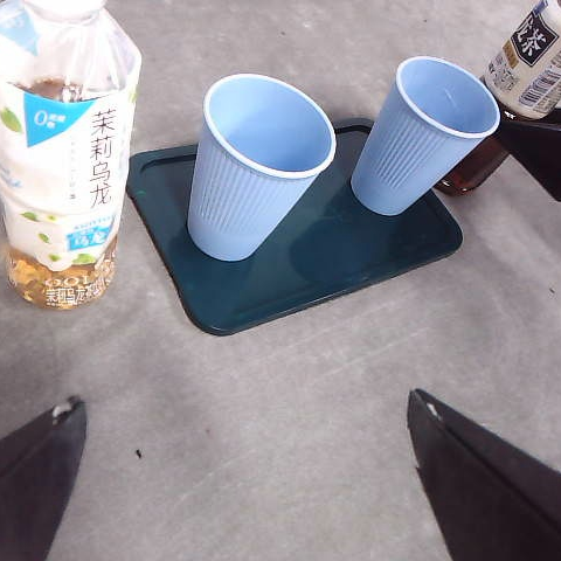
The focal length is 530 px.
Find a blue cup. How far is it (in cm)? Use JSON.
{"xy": [404, 145], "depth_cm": 39.2}
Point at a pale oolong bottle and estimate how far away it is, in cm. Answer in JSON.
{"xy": [59, 64], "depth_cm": 19.9}
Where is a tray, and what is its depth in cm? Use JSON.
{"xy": [331, 248], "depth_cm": 42.2}
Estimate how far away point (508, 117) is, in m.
0.425
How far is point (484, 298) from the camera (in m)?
0.450
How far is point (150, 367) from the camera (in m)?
0.330
